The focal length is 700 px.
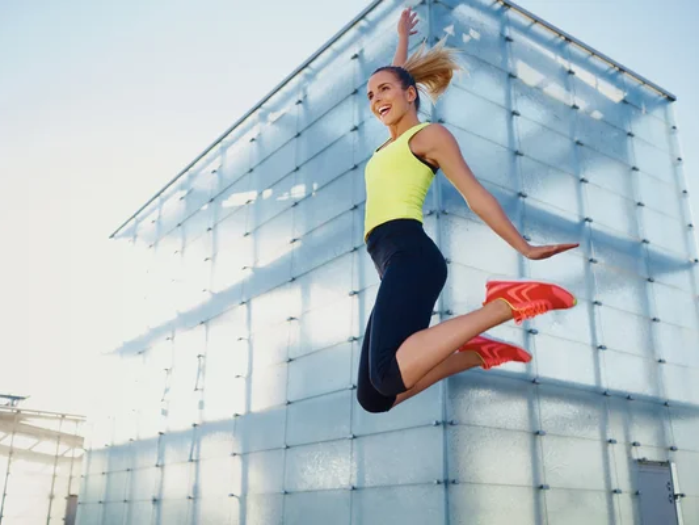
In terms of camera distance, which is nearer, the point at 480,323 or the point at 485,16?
the point at 480,323

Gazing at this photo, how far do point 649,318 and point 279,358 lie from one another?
469 centimetres

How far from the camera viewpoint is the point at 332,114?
29.8ft

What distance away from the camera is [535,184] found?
8.11 meters

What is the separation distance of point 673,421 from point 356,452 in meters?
4.11

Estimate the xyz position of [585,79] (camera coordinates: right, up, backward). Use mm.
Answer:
(3197, 2479, -9537)

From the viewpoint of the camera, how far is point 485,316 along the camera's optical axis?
8.02 feet

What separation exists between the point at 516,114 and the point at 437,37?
1332 mm

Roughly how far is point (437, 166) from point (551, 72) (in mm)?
6970

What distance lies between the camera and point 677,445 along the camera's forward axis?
334 inches

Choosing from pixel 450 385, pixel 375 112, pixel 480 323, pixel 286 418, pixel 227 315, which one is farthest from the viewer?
pixel 227 315

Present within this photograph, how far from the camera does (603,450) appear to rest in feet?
24.7

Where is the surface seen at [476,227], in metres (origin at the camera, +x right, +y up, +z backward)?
(1.31, 0.36, -7.24)

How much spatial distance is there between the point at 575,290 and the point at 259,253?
14.1 feet

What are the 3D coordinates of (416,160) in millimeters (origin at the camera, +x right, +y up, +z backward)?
(264, 402, -2770)

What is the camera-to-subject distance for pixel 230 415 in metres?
9.51

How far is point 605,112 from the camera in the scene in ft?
31.6

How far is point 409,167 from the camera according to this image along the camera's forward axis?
2772 mm

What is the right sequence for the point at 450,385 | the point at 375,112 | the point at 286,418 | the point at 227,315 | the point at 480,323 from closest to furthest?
1. the point at 480,323
2. the point at 375,112
3. the point at 450,385
4. the point at 286,418
5. the point at 227,315

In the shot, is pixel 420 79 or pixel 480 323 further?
pixel 420 79

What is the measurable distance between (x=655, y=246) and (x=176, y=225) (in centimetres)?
801

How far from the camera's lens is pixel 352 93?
8.76 m

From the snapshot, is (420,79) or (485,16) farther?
(485,16)
